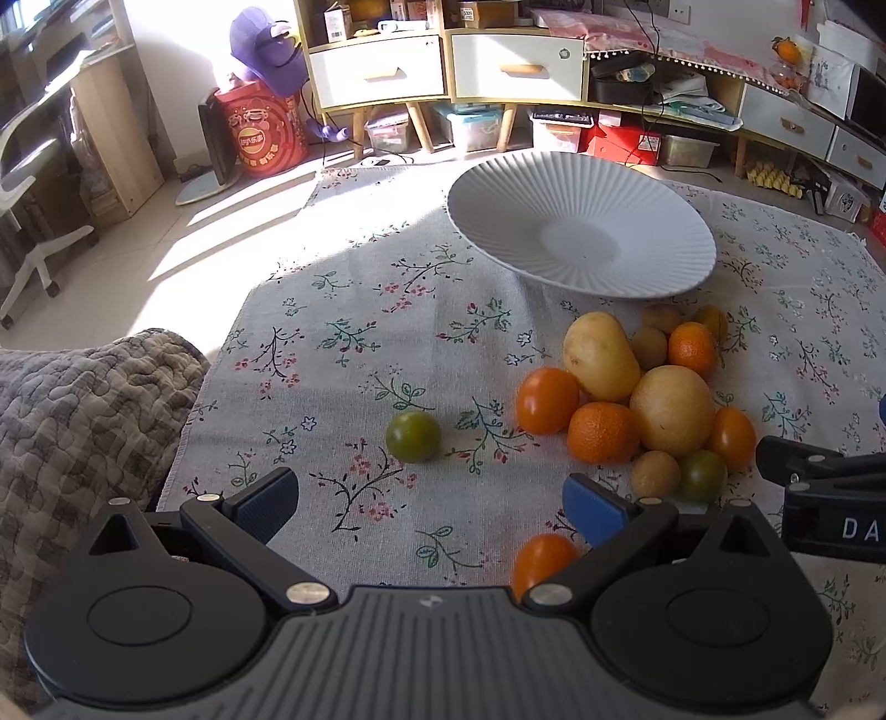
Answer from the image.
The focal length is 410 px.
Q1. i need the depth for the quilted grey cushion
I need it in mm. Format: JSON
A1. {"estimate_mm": 194}

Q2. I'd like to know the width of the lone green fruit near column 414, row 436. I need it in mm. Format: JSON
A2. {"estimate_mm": 27}

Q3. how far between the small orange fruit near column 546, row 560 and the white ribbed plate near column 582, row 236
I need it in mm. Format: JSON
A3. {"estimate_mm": 255}

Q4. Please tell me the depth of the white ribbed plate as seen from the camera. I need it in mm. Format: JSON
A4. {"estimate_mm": 304}

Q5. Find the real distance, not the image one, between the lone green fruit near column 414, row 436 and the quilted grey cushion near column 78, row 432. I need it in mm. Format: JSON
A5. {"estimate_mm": 222}

